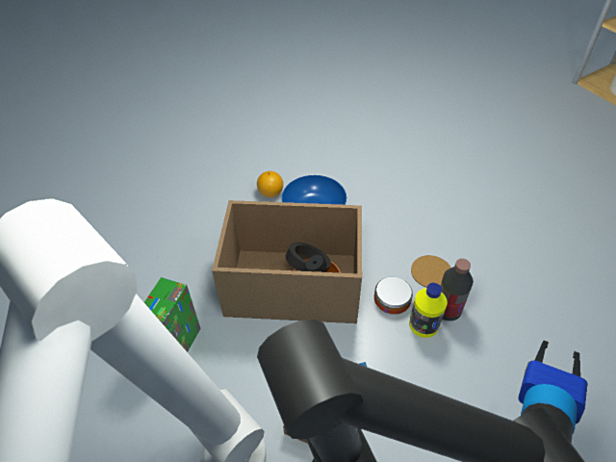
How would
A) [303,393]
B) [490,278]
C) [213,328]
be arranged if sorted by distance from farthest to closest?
1. [490,278]
2. [213,328]
3. [303,393]

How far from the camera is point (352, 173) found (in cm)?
148.1

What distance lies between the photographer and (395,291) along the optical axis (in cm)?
116.7

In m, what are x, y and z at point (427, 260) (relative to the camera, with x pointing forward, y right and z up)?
(1.264, 0.291, -0.071)

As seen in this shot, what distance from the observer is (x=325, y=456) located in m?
0.709

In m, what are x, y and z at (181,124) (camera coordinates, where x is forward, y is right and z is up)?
(1.644, -0.400, 0.336)

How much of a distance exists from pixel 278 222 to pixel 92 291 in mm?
806

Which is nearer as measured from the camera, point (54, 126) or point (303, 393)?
point (303, 393)

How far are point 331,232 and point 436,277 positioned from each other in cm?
27.0

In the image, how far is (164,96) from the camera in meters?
1.748

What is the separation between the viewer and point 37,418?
0.395 metres

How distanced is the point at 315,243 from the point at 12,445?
35.60 inches

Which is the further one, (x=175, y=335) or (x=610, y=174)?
(x=610, y=174)

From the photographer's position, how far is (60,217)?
42.9 centimetres

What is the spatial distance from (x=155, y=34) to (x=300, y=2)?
0.622 metres

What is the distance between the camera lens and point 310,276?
3.393 feet

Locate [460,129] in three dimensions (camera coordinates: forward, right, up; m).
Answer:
(1.610, 0.472, 0.314)

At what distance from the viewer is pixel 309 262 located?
1107 mm

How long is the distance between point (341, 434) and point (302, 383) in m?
0.164

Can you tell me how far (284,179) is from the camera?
146.8 centimetres

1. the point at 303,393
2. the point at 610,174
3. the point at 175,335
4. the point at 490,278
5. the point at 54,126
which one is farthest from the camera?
the point at 54,126

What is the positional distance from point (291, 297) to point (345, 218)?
22.4 centimetres
